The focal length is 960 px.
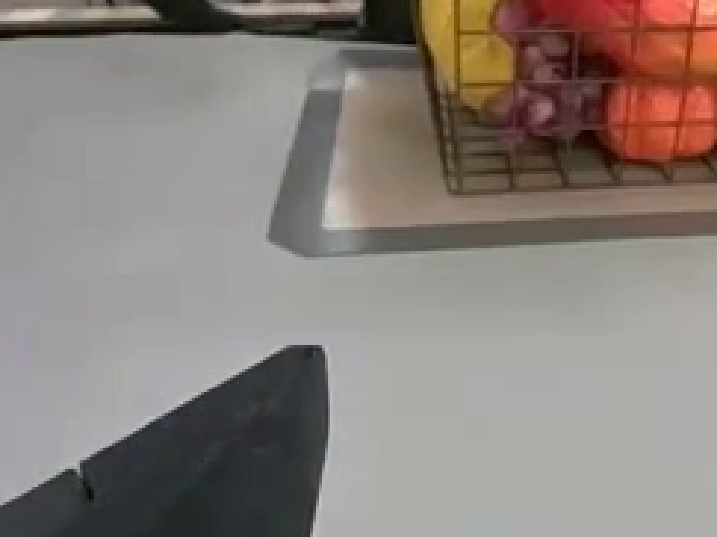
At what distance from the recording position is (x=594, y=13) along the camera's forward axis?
0.439m

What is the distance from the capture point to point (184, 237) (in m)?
0.488

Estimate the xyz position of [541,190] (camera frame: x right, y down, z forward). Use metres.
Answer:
(0.097, -0.041, 0.498)

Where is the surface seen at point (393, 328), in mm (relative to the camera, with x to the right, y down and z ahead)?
(16, 25, 402)

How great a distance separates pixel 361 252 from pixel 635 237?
0.429ft

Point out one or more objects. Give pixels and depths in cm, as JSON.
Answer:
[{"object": "basket", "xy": [662, 78], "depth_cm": 45.9}]

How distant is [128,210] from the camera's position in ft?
1.703

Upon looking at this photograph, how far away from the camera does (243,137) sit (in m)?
0.589

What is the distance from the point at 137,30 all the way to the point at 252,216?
0.324 meters

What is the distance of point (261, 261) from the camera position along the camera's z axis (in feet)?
1.512

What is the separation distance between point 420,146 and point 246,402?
47.8 centimetres

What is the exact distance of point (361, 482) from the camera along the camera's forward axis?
0.328 metres

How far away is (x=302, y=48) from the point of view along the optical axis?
725mm

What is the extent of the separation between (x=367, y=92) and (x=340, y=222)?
0.180 meters

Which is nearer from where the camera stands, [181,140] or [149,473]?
[149,473]

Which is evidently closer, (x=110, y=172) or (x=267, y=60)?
(x=110, y=172)

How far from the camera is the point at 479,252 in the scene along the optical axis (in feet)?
1.468

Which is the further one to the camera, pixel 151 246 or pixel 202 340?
pixel 151 246
